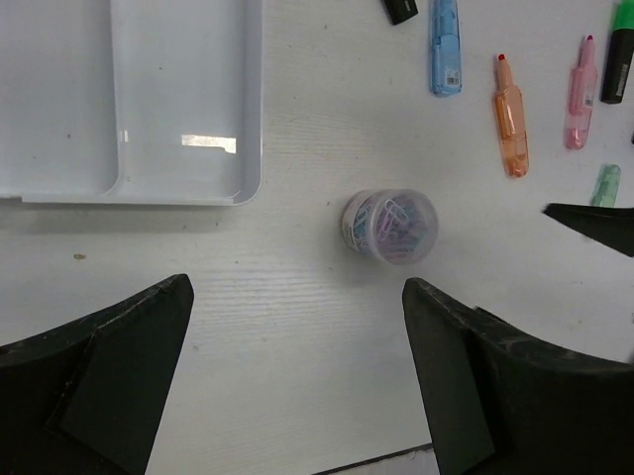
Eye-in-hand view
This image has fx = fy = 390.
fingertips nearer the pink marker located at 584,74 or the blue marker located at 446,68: blue marker
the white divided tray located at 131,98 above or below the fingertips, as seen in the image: above
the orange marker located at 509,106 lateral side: right
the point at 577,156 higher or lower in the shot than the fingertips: higher
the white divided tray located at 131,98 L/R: left
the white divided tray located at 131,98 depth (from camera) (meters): 0.257
